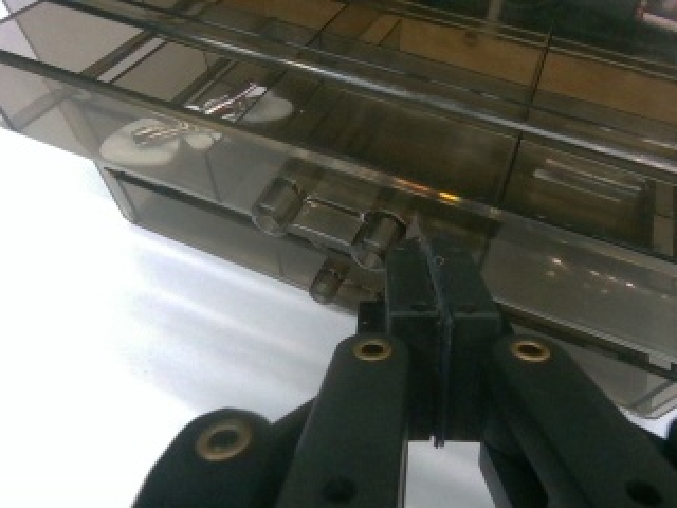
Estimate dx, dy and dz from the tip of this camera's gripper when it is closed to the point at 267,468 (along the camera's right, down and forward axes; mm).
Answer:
(-27, 20, -54)

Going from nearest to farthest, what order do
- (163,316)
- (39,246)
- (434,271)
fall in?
1. (434,271)
2. (163,316)
3. (39,246)

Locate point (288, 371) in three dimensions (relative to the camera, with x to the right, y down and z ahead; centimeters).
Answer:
(-1.8, 4.4, 17.5)

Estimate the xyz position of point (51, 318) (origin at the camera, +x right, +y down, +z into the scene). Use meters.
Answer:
(-0.112, 0.025, 0.190)

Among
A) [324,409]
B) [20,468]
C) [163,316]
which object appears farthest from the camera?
[163,316]

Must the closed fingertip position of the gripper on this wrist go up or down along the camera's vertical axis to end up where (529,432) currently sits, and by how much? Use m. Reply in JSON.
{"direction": "down", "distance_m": 0.017}

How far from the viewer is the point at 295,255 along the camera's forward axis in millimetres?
178

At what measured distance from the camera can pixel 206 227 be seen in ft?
0.629

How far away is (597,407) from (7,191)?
10.30 inches

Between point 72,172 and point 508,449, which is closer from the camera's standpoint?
point 508,449

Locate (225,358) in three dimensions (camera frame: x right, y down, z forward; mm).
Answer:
(-42, 40, 178)

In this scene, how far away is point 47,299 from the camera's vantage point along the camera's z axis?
0.195 meters

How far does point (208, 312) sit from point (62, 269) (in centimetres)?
6.7

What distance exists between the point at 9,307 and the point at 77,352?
0.122 feet

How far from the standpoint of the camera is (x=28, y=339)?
184mm

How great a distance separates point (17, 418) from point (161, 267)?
2.81 inches

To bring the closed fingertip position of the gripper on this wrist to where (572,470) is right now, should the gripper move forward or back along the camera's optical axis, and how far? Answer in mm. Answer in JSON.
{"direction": "back", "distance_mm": 63}

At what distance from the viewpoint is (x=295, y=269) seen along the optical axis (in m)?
0.187

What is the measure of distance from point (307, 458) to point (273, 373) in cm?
12.5

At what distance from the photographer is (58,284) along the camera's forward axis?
199mm

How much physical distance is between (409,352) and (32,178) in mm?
234

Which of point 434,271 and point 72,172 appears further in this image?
point 72,172

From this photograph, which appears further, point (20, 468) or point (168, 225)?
point (168, 225)

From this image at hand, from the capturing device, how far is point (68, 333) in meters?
0.186

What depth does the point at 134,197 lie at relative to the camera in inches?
7.83

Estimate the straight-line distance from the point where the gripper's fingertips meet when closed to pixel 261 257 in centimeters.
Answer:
9.4

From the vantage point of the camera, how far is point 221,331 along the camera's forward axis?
185 millimetres
